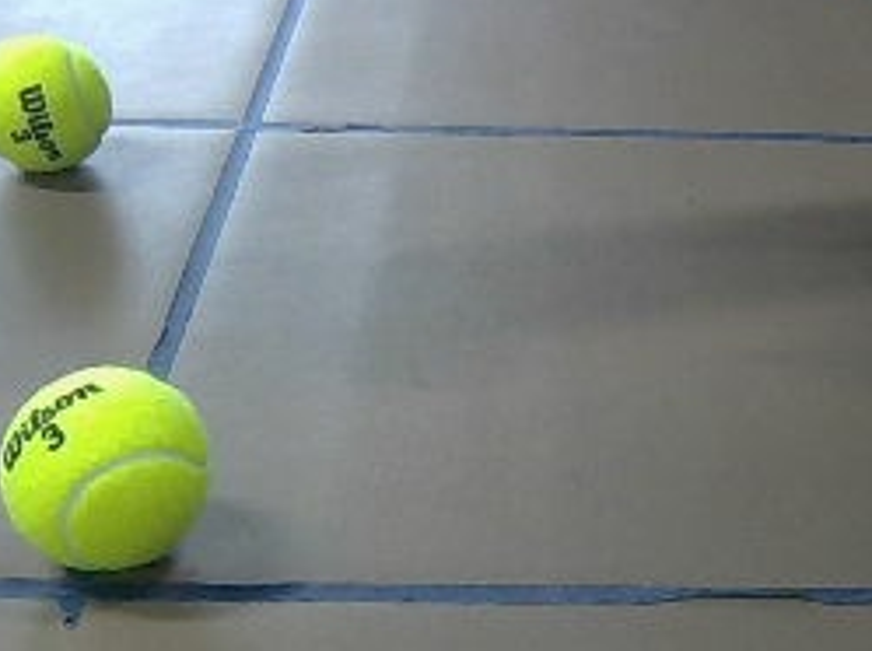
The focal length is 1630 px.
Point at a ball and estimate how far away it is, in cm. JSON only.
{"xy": [103, 453], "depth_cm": 52.2}
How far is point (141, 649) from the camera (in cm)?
52.2
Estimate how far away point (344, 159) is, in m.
0.858
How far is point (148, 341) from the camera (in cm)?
69.0
